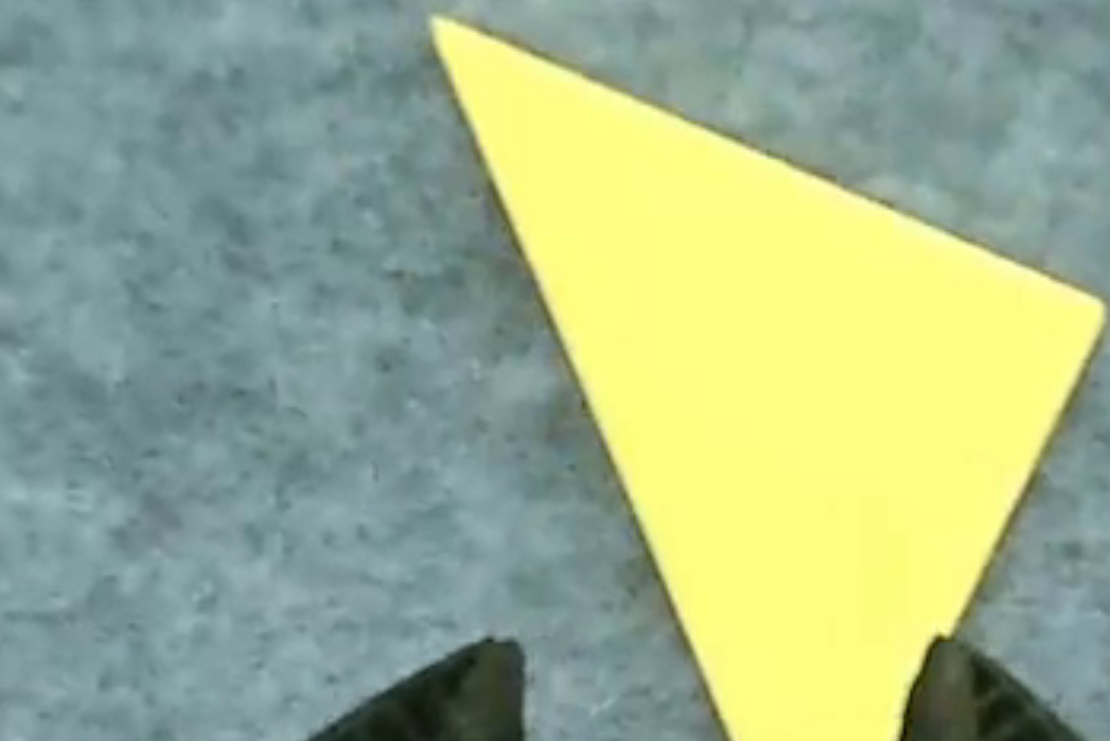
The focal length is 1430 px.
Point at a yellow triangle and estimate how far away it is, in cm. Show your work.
Pixel: (825, 383)
Edge pixels: (617, 465), (1053, 281)
Span in the image = sqrt((1053 - 617)^2 + (465 - 281)^2) = 473 px
Physical span: about 4.5 cm
Depth = focal length * physical span / span in the image = 1430 * 4.5 / 473 = 13.6 cm
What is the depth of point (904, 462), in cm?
13.9
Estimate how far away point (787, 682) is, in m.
0.14
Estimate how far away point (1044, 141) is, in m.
0.14
